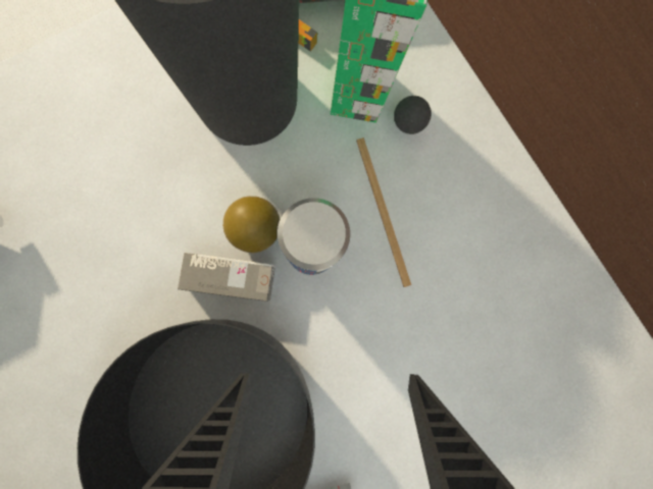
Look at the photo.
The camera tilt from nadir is 7°.
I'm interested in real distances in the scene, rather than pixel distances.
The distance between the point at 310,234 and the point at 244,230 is 0.10 m.
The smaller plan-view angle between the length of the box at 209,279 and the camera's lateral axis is 8°.
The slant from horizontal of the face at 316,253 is 0°.
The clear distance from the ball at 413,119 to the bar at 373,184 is 0.04 m.
